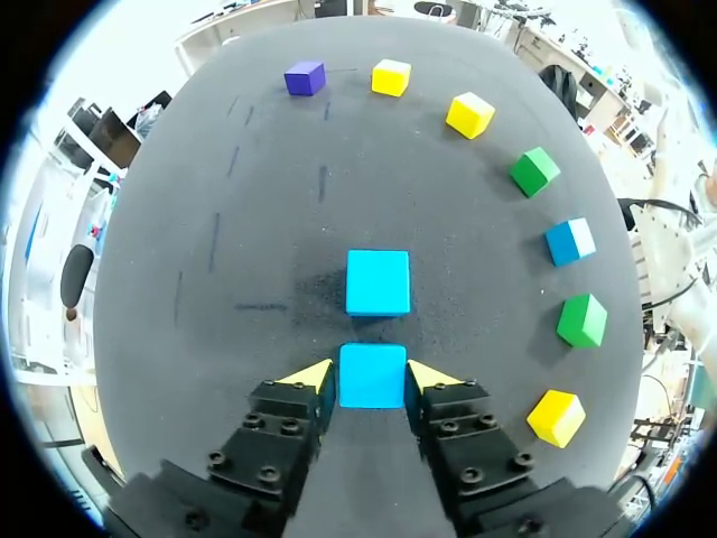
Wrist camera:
**Question:** Where along the depth axis is the counter located at [224, 280], counting from the camera? In cm, please. Roughly is fine. Say it as you would aloud.
**Answer:** Fourteen centimetres.

**Question:** Where along the depth axis is the spot at [548, 181], counting from the camera? In cm, please. Roughly is fine. Say it as you would aloud.
**Answer:** Thirteen centimetres.

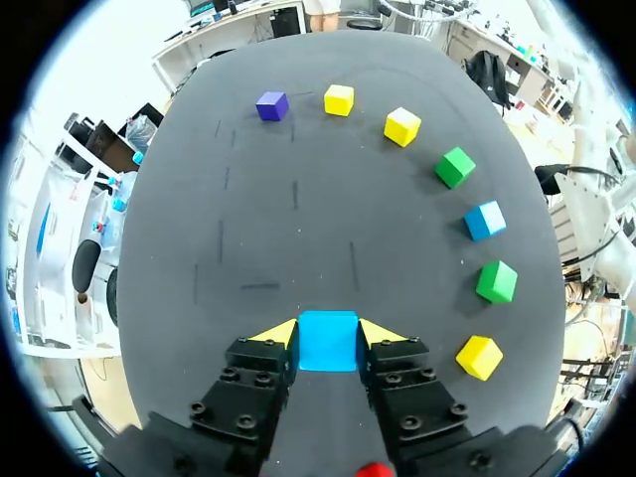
**Question:** Where along the depth axis is the blue cube located at [328, 348], counting from the camera? In cm, please. Roughly is fine. Say it as you would aloud.
**Answer:** Ten centimetres.

**Question:** Where along the depth axis is the spot at [165, 255], counting from the camera? In cm, please. Roughly is fine. Say it as you would aloud.
**Answer:** Twenty centimetres.

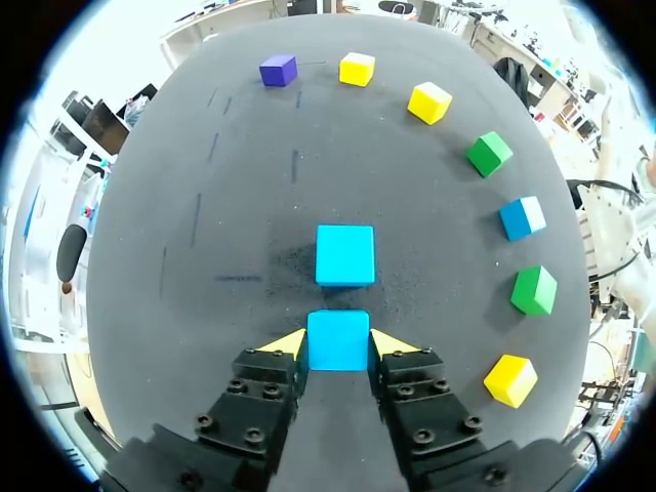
**Question:** Where along the depth axis is the blue cube located at [338, 340], counting from the camera? In cm, please. Roughly is fine. Say it as you would aloud.
**Answer:** Ten centimetres.

**Question:** Where along the depth axis is the spot at [199, 221], counting from the camera? In cm, please. Roughly is fine. Say it as you would aloud.
**Answer:** Fifteen centimetres.

